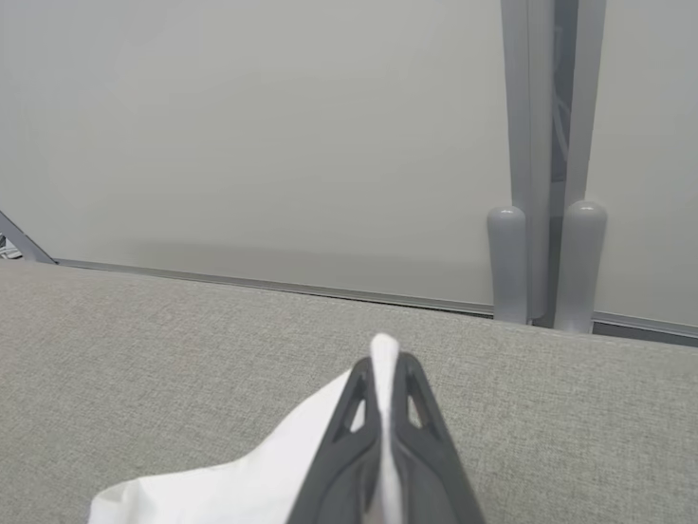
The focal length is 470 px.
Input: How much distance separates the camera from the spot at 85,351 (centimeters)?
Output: 32.2cm
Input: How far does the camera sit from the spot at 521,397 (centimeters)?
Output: 20.3cm
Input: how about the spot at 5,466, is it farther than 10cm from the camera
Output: Yes
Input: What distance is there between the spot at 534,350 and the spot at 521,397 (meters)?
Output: 0.030m
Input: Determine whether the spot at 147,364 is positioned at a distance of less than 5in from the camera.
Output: No
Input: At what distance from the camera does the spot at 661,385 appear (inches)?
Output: 7.5in
